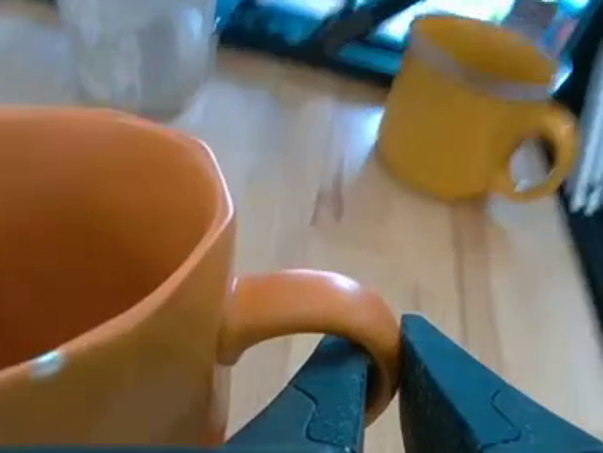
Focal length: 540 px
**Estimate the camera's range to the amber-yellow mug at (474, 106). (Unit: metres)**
0.332m

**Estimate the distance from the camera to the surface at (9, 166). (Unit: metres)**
0.120m

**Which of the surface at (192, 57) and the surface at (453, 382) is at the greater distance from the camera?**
the surface at (192, 57)

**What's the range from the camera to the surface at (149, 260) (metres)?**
0.124m

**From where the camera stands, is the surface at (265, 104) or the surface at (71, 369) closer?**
the surface at (71, 369)

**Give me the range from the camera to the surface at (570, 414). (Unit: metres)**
0.277m

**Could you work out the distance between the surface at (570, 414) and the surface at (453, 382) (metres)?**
0.251m

